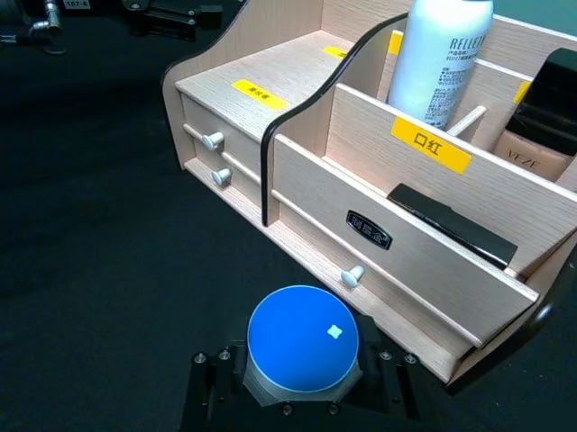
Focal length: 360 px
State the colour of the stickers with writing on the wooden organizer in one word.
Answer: Yellow
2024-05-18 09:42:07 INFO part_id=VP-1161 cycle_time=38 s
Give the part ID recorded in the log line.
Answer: VP-1161
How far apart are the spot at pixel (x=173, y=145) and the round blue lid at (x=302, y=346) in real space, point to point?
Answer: The Euclidean distance from the spot at pixel (x=173, y=145) to the round blue lid at (x=302, y=346) measures 22.2 centimeters.
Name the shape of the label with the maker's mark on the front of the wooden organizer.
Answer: A rounded oval
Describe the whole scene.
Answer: A light wood-grain desktop organizer with small drawers, pale knobs and yellow labels stands on a dark surface. It holds a light blue bottle, a black-capped bottle of beige liquid and a flat black item. In the foreground, a round object with a flat blue top sits by the black gripper at the bottom edge.
